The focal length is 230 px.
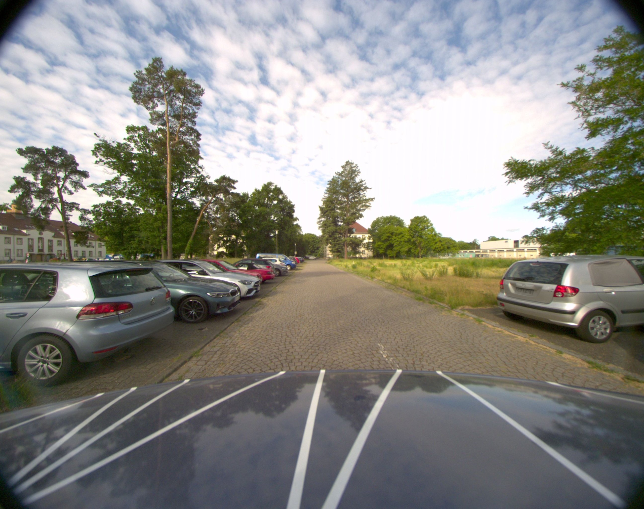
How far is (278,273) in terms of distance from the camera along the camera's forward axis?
59.5 feet

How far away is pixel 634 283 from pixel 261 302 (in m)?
9.20

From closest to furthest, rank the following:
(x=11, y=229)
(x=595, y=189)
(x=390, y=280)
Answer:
1. (x=595, y=189)
2. (x=390, y=280)
3. (x=11, y=229)

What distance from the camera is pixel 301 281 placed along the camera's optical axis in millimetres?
14793

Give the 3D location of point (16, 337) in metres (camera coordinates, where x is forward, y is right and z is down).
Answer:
(2.62, -3.55, 0.92)

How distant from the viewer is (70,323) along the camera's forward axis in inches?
106

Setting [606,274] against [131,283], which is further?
[606,274]

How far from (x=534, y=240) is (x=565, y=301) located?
18.4 ft

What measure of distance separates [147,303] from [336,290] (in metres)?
8.15

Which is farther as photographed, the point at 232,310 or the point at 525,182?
the point at 525,182

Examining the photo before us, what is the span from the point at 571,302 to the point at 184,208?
187 ft

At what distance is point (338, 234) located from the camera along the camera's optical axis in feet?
220

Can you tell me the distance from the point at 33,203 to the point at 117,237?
22927 mm

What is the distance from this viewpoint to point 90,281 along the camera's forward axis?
10.1 ft

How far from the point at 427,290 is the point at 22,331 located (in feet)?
34.5

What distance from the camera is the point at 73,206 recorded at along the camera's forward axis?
4272 centimetres

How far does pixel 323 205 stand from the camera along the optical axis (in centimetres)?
7334

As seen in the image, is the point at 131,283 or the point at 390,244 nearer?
the point at 131,283

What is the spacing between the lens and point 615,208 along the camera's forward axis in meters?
6.18

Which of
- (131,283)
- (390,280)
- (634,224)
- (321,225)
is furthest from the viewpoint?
(321,225)

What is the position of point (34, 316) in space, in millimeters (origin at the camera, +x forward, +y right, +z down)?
(2706, -3452, 708)

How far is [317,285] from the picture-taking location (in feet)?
41.0

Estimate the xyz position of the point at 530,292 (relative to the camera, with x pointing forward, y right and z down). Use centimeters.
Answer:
(445, 409, 69)
